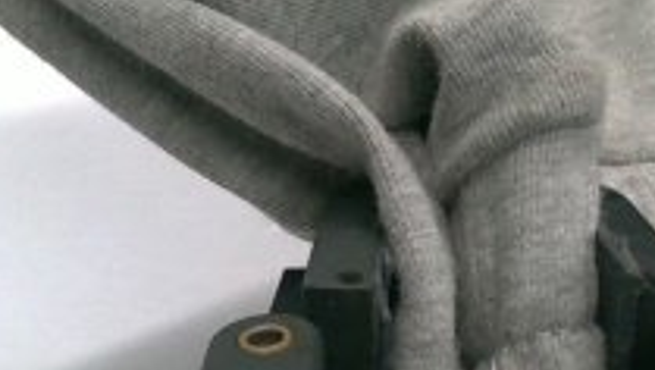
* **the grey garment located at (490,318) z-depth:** 8.8 cm
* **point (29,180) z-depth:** 28.0 cm
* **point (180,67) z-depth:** 10.2 cm
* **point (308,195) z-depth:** 11.0 cm
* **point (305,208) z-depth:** 11.0 cm
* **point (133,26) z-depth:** 10.2 cm
